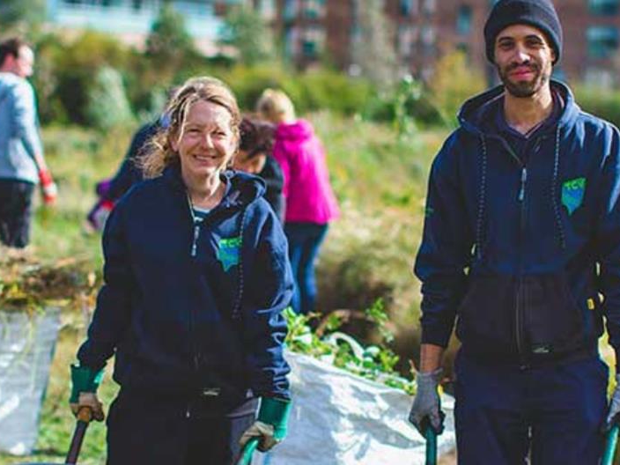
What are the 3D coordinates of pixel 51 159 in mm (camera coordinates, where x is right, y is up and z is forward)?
(-4326, 1216, 22449)

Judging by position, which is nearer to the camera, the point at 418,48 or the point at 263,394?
the point at 263,394

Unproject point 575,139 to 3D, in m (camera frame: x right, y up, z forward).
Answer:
(0.74, 0.26, 3.77)

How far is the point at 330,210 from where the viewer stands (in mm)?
8180

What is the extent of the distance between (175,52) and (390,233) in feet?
126

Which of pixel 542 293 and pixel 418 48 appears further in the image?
pixel 418 48

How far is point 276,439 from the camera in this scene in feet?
13.0

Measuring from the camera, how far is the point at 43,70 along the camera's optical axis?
39.0 metres

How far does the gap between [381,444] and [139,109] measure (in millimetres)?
34524

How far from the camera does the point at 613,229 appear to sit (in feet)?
12.3

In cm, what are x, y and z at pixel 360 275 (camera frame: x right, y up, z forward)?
(34, -29, 902)

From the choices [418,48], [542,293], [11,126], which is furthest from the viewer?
[418,48]

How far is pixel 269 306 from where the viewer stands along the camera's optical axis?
3996mm

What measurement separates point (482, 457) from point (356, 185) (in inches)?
381

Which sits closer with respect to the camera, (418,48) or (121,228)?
(121,228)

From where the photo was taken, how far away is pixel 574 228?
12.3 feet

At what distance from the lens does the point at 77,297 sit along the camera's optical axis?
6.10 meters

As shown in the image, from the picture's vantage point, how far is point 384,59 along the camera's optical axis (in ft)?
183

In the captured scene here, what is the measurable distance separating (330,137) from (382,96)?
14.0 feet

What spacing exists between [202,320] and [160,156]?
0.60 metres

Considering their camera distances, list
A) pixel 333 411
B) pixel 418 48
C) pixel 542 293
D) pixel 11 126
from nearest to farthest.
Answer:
pixel 542 293, pixel 333 411, pixel 11 126, pixel 418 48

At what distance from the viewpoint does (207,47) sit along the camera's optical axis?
59.6 meters

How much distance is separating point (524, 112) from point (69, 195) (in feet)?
44.8
